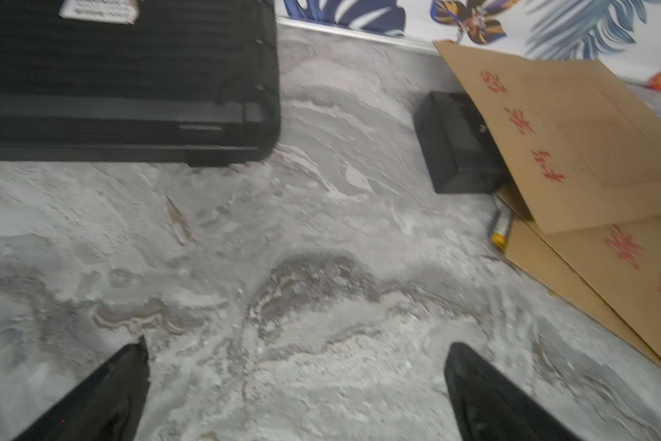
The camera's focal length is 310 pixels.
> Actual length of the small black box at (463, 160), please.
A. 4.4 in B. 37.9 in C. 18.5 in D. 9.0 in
A.
